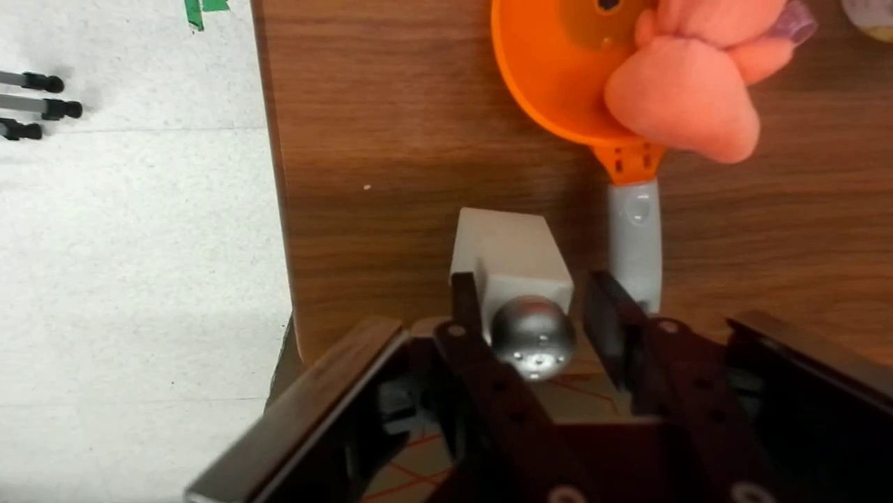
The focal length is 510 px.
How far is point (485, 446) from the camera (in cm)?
8.6
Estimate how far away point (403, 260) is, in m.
0.224
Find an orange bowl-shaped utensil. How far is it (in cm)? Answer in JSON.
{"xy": [544, 91], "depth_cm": 17.9}
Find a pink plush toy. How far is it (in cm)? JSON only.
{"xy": [698, 98], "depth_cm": 15.3}
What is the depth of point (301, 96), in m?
0.195
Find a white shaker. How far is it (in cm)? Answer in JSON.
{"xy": [513, 244], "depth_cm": 18.0}
